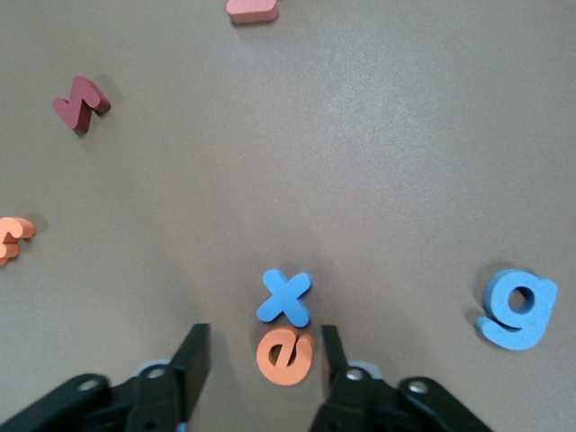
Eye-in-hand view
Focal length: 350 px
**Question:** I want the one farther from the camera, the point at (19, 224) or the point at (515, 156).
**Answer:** the point at (19, 224)

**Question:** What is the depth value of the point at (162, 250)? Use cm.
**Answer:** 18.1 centimetres

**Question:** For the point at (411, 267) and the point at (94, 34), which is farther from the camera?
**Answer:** the point at (94, 34)

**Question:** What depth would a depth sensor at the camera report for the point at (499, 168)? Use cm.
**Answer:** 15.6 centimetres

